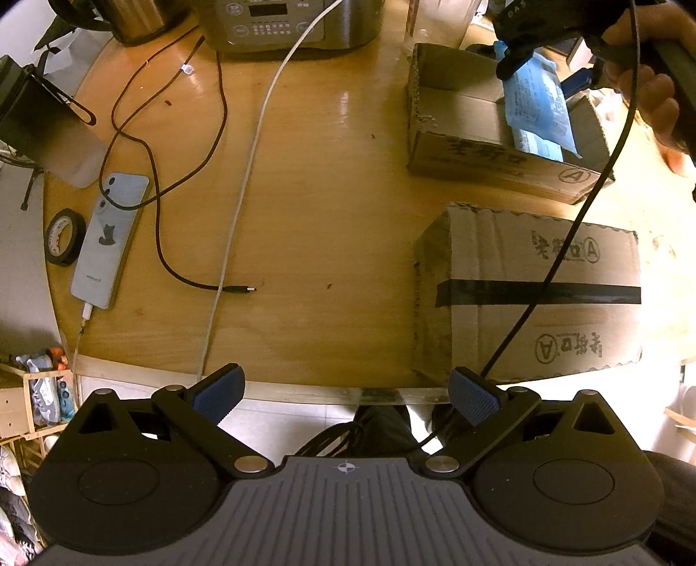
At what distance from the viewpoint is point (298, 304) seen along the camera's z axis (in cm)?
29.7

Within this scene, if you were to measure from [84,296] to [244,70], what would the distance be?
13.30 inches

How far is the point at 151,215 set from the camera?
303 mm

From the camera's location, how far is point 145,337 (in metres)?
0.289

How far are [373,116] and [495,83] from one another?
157 mm

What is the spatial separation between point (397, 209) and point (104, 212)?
13.11 inches

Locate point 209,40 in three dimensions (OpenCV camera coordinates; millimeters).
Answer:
(-164, -305, 274)

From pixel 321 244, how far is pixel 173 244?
0.513 ft

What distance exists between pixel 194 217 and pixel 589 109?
1.563 feet

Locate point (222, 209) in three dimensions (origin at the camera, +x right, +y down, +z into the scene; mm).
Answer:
(-126, -87, 305)

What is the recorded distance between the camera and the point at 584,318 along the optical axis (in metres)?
0.215

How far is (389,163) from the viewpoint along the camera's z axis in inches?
12.38

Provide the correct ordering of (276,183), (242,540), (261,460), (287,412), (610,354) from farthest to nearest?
(287,412) → (276,183) → (610,354) → (261,460) → (242,540)

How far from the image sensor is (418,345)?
0.279m

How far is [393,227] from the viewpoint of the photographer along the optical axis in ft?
1.006

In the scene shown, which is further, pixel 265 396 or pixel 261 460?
pixel 265 396

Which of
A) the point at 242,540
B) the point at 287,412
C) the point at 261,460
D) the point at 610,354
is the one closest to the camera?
the point at 242,540

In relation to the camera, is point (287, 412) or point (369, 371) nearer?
point (369, 371)

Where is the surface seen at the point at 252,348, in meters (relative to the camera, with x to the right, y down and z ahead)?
(-0.086, 0.051, 0.291)

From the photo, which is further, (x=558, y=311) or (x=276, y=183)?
(x=276, y=183)

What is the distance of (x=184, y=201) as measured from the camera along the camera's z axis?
0.306m

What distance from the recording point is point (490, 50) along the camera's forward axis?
33.0 cm

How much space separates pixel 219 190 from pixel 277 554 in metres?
0.332
